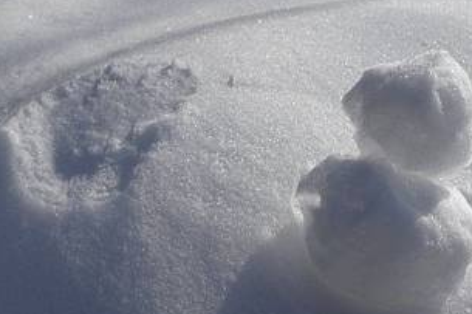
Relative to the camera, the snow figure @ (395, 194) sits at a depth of 59.3cm.
